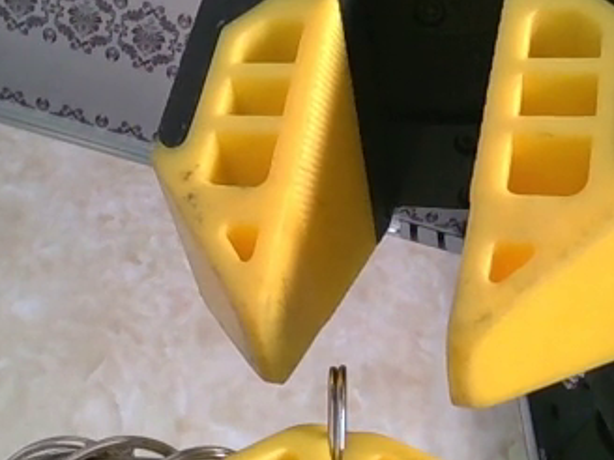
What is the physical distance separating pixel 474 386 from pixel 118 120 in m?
0.70

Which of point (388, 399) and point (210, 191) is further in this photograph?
point (388, 399)

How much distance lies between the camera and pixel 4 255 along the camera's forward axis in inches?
21.56

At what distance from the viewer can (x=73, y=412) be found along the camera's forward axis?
47.3 centimetres

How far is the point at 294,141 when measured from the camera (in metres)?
0.11

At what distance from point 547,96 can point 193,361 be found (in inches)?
17.77

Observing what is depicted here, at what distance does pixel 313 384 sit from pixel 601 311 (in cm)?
45.8

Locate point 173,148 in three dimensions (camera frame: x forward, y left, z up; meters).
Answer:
(0.117, 0.021, 0.013)

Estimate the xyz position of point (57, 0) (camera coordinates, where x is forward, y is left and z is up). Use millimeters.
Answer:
(669, 228, 209)

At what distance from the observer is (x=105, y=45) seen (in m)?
0.69

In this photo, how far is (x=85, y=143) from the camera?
2.237 feet

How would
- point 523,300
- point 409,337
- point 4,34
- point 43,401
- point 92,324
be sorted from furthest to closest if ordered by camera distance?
point 4,34
point 409,337
point 92,324
point 43,401
point 523,300

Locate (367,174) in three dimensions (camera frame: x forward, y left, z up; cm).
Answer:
(15.0, -1.2, 1.1)

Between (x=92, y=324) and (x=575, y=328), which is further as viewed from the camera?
(x=92, y=324)

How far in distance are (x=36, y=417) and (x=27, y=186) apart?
216 mm

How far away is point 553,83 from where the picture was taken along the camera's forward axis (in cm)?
10.4

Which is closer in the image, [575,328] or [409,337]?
[575,328]

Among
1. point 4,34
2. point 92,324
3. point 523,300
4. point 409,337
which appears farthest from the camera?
point 4,34

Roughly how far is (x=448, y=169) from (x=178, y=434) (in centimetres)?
36.7

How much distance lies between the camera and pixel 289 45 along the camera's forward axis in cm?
12.7

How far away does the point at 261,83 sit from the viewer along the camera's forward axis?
0.393ft

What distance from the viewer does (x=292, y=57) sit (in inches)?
5.00

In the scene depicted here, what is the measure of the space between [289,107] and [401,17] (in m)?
0.04
